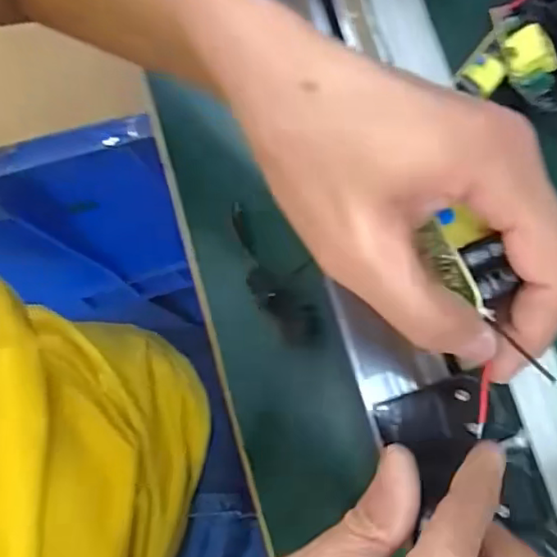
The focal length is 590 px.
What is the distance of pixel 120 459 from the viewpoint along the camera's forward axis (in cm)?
44.4

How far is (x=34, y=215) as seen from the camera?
58.6 cm

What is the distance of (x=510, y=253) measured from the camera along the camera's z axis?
0.586ft

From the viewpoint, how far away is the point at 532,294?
0.588 feet

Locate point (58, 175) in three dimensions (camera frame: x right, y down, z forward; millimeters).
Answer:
(-167, -79, 525)

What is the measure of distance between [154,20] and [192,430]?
342 millimetres

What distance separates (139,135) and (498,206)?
1.183 ft

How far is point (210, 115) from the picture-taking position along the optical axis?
444 millimetres

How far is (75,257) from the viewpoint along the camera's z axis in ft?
2.256

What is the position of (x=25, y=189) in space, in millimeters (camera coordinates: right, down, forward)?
(-194, -68, 533)

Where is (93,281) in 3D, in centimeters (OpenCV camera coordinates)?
(-20.5, 0.9, 75.2)

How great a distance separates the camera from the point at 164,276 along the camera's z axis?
80.0 centimetres

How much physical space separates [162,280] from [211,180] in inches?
14.84

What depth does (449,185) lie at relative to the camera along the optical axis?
6.87 inches

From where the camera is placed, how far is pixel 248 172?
443 millimetres

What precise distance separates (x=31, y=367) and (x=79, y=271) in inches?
12.83
